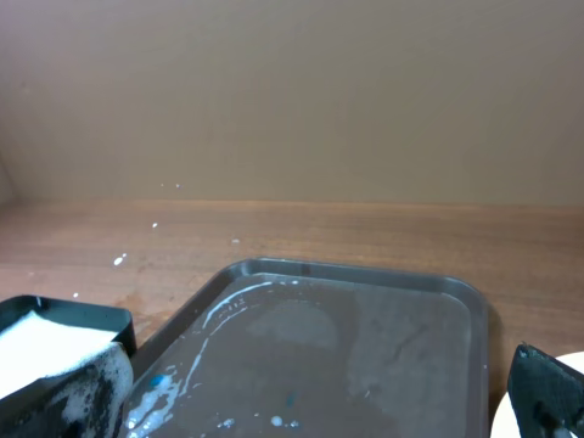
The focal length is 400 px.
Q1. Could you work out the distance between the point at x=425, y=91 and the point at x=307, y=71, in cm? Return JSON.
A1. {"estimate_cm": 17.3}

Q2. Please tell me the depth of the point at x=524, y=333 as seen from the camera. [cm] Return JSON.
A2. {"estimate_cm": 32.8}

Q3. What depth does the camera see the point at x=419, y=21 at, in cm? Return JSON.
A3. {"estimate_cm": 49.2}

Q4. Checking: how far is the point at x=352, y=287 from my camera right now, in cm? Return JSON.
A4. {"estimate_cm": 43.1}

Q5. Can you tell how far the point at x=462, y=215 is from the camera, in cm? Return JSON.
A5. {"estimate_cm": 54.4}

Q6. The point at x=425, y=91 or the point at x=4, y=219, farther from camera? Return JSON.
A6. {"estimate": "point at x=4, y=219"}

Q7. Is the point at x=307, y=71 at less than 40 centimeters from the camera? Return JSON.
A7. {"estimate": false}

